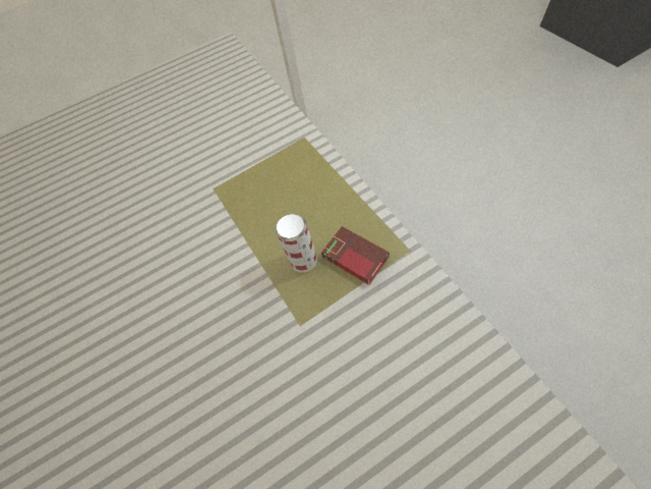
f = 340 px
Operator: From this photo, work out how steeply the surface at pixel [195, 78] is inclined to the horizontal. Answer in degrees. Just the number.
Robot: 0
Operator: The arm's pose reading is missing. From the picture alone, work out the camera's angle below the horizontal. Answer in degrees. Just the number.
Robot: 60
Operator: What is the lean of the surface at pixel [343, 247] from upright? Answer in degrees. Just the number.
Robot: 90
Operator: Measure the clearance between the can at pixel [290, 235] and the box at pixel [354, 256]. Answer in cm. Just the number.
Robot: 1.1
